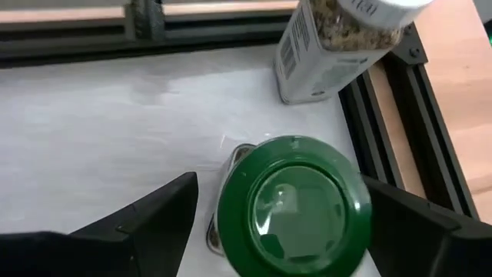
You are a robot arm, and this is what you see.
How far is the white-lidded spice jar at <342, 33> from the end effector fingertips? approx. 7.4 centimetres
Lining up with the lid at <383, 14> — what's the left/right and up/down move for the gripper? right: 4.2 centimetres and up: 6.7 centimetres
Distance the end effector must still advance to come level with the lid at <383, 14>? approx. 1.3 centimetres
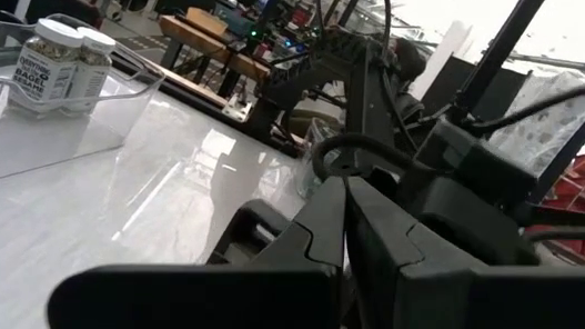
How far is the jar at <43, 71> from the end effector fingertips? approx. 44.5 centimetres
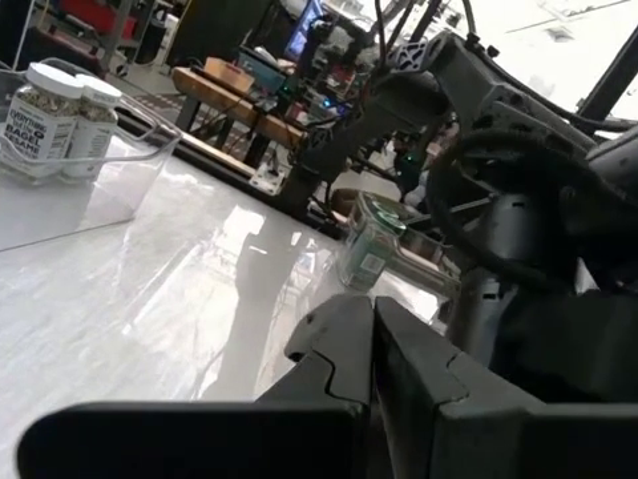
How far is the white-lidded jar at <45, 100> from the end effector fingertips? approx. 43.6 centimetres
